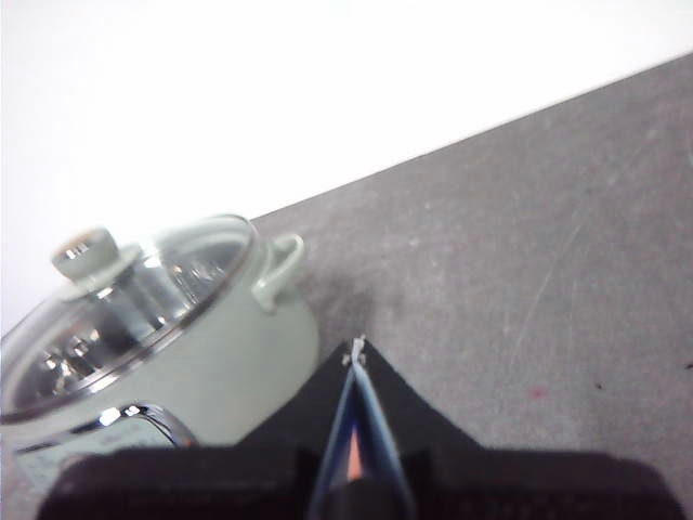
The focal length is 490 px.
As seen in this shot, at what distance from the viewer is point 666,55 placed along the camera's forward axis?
0.67 metres

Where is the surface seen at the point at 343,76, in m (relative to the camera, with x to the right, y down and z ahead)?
(-0.017, -0.276, 0.742)

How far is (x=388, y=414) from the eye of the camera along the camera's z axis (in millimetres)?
89

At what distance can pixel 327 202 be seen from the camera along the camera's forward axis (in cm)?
79.1

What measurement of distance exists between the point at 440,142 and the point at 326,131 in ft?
0.60

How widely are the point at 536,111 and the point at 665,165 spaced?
292 millimetres

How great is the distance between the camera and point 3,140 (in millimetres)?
857

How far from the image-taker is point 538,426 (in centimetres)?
30.5

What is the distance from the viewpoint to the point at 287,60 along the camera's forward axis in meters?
0.74

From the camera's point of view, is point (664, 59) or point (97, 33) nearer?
point (664, 59)

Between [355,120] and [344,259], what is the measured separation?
27.9 centimetres

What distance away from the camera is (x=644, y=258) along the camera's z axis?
15.18 inches

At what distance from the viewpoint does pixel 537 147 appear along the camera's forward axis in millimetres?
628

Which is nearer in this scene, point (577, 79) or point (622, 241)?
point (622, 241)

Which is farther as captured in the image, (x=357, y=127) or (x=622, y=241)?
(x=357, y=127)

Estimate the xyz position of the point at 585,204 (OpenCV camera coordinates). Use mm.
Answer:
(225, -53, 480)

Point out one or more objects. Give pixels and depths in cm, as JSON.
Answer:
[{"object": "pot", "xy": [218, 369], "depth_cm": 32.6}]

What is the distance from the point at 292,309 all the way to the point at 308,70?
0.48 m
